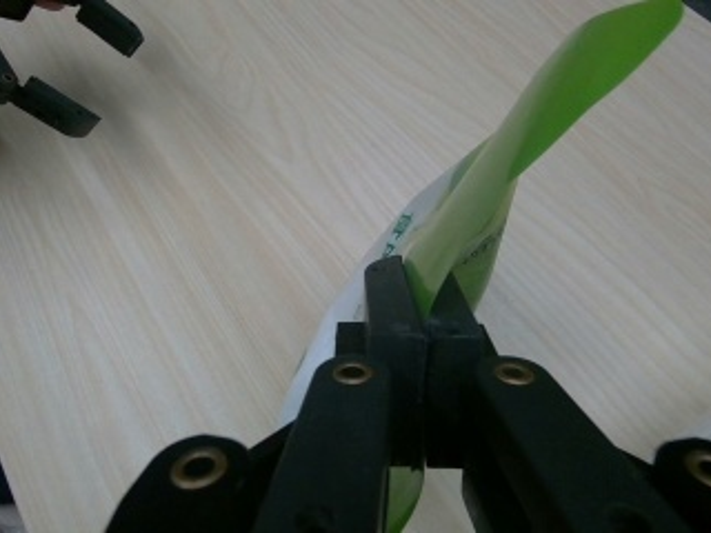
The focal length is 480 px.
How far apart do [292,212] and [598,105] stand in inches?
9.70

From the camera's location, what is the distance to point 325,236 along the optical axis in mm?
324

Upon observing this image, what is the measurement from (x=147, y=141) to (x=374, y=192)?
174 millimetres

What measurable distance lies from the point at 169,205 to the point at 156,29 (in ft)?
0.57

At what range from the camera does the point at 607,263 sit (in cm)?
31.0

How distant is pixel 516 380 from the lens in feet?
0.23

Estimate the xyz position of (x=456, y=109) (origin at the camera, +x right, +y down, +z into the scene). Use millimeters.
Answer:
(77, -119, 364)

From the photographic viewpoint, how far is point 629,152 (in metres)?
0.35

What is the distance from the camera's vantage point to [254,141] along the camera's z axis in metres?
0.36

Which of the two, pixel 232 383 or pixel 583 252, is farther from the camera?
pixel 583 252

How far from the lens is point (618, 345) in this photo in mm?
287

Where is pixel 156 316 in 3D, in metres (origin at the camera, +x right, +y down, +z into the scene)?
(-0.125, 0.031, 0.305)

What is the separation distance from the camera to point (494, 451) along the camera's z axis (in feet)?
0.21

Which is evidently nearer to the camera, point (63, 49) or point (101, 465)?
point (101, 465)

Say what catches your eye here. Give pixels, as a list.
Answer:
- green film [512,167]

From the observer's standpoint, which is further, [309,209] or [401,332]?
[309,209]

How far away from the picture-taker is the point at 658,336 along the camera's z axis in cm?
28.9

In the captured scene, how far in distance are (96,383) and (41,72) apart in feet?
0.88
